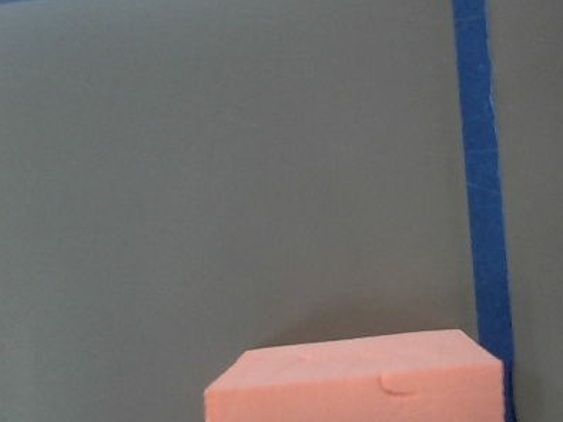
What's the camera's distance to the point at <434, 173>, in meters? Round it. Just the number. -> 0.19
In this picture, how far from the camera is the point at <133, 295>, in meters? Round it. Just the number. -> 0.20
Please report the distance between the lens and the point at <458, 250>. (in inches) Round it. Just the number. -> 7
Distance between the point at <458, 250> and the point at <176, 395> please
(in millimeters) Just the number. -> 93
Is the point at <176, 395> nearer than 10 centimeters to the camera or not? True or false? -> false
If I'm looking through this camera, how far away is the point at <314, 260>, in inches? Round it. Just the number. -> 8
